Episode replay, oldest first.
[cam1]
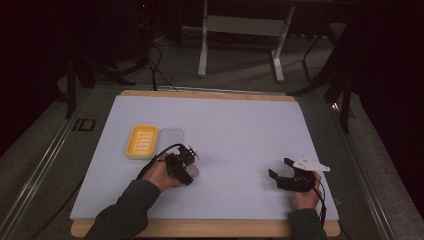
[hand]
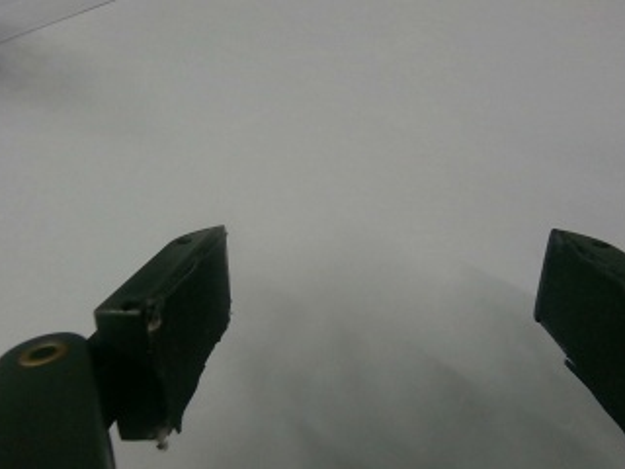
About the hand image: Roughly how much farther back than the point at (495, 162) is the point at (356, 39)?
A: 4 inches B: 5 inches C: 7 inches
A
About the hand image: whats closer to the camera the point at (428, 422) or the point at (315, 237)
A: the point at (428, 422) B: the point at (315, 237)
A
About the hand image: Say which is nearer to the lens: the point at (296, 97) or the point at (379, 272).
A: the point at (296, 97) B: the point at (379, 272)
B
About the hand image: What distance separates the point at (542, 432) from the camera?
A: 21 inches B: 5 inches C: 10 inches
B
